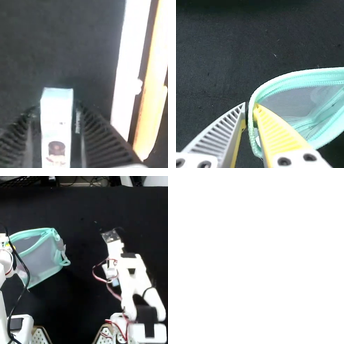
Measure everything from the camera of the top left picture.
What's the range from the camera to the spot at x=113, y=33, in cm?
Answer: I'd say 11.9cm.
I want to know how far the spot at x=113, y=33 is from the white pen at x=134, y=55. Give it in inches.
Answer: Roughly 0.7in in a straight line.
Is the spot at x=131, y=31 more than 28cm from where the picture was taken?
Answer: Nope
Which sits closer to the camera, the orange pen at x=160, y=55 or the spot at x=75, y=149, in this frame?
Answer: The orange pen at x=160, y=55 is nearer the lens.
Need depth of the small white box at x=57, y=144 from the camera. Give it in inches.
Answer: Looks like 4.8in.
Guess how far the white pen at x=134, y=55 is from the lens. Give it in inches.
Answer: Looks like 4.8in.
